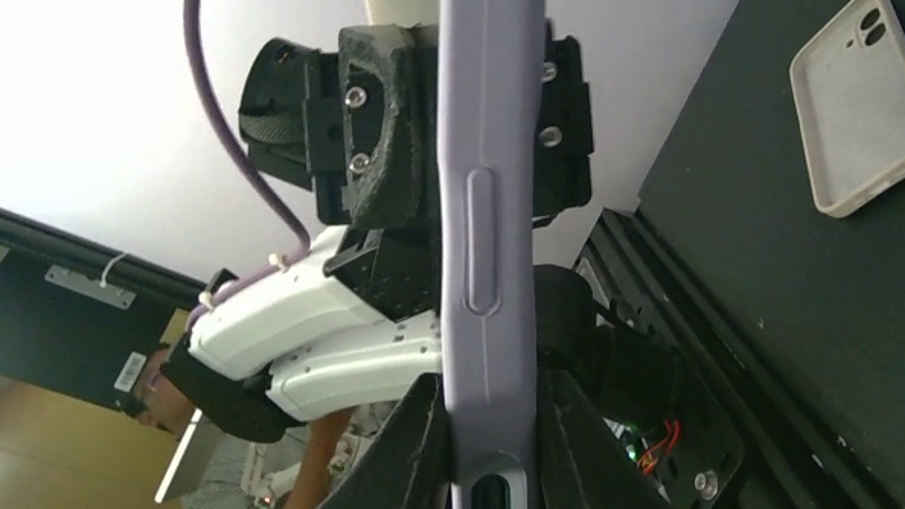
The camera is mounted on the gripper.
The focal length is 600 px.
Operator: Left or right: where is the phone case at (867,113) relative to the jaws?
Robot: right
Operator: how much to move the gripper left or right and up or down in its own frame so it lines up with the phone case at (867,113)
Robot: 223 millimeters right, then 37 millimeters down
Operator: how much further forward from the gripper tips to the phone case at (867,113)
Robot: 267 millimeters
